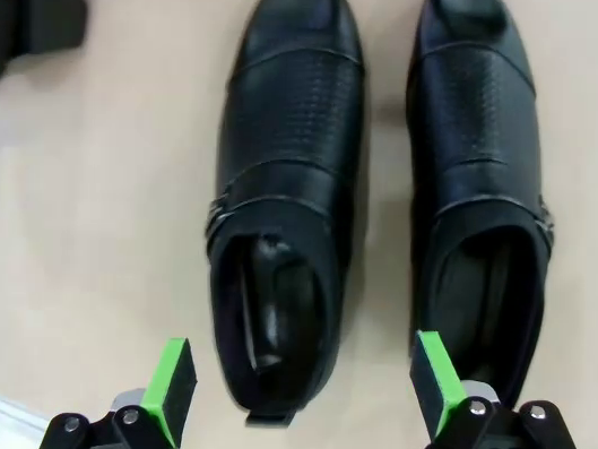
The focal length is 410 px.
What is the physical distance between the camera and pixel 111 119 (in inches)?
11.41

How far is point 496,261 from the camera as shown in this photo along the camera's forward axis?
0.23 m

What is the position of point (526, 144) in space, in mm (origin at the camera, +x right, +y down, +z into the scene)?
(126, -45, 201)

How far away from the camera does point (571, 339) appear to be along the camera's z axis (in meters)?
0.26

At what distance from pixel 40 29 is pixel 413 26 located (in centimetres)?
26.2

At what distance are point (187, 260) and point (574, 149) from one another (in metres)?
0.29

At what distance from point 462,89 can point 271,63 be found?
0.11 meters

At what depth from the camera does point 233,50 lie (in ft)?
0.88

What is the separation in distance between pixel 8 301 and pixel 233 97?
31.0 centimetres

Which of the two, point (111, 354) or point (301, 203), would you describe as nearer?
point (301, 203)

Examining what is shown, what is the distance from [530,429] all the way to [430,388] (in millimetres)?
36

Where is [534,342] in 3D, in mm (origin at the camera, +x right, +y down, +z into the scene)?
(130, 65, 196)

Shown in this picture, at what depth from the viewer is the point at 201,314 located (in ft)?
0.99

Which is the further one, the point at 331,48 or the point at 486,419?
the point at 331,48

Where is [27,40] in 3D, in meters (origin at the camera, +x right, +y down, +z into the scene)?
(-0.190, -0.130, 0.223)

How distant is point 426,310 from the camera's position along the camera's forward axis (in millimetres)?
195

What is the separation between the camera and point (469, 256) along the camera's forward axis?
0.24 m

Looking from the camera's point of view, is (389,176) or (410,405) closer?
(389,176)

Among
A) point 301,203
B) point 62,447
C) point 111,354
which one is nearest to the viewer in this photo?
point 62,447

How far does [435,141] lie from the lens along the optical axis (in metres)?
0.21

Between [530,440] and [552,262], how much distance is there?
0.22 meters

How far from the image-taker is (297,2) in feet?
0.76

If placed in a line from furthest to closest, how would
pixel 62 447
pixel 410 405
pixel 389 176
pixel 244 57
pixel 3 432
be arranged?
pixel 3 432 → pixel 410 405 → pixel 389 176 → pixel 244 57 → pixel 62 447
